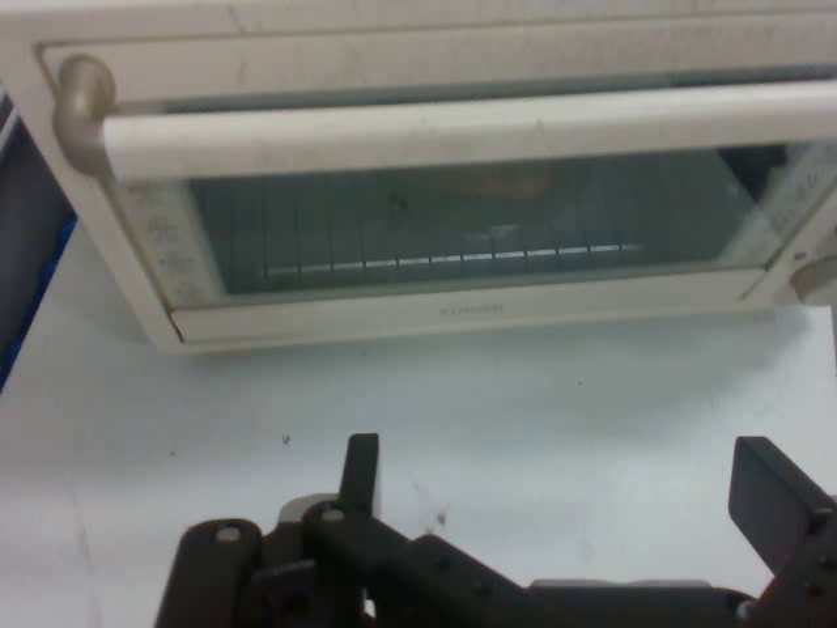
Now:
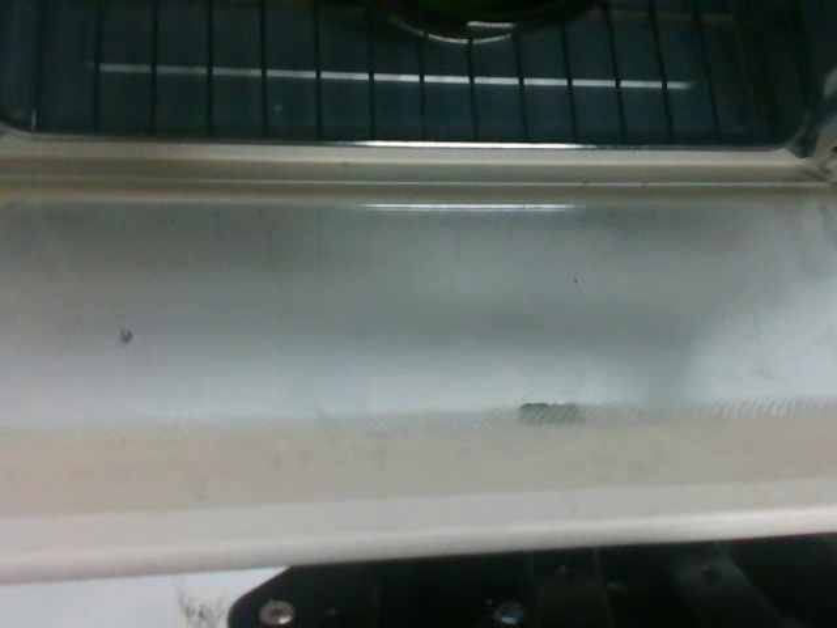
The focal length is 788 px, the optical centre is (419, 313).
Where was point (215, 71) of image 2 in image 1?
[335, 266]
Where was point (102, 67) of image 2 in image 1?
[270, 270]
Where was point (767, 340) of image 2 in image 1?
[718, 410]
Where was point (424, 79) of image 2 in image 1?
[463, 257]
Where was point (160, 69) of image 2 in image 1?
[303, 269]
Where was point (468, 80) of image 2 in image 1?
[491, 256]
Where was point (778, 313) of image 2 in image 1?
[725, 391]
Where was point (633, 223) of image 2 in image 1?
[615, 338]
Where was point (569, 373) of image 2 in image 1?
[581, 441]
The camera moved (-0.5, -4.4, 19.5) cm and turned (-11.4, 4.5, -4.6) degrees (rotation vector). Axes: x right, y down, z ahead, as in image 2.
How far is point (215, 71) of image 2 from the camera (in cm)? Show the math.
Match in image 1: (335, 266)
Lens distortion: small
Corrected for the turn = (335, 266) rotated by (11.4, -4.5, 4.6) degrees = (278, 94)
Disparity in x = 278 − 215 = 63 px
Pixels from centre = 278 − 419 = -141 px
Depth = (focal length × move right − pixels from centre × move ahead) / disparity = (788 × (-0.5) − (-141) × 19.5) / 63 = (-394 − (-2749.5)) / 63 = 2355.5 / 63 = 37.4 cm
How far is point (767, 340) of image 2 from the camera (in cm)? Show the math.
Match in image 1: (718, 410)
Lens distortion: small
Corrected for the turn = (718, 410) rotated by (11.4, -4.5, 4.6) degrees = (645, 273)
Disparity in x = 645 − 767 = -122 px
Pixels from centre = 645 − 419 = 226 px
Depth = (focal length × move right − pixels from centre × move ahead) / disparity = (788 × (-0.5) − 226 × 19.5) / (-122) = (-394 − 4407) / (-122) = -4801 / (-122) = 39.4 cm
